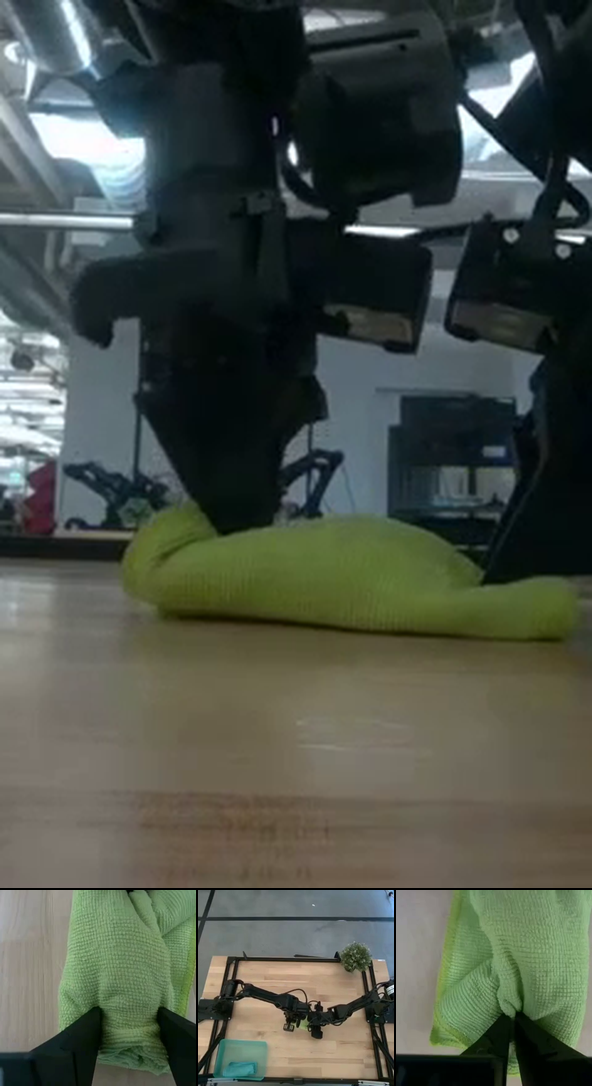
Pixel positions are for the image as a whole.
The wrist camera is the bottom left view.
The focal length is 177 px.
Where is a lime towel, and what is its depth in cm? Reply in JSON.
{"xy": [121, 983], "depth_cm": 9.7}
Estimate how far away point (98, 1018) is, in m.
0.092
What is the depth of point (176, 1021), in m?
0.083
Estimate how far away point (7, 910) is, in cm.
14.5
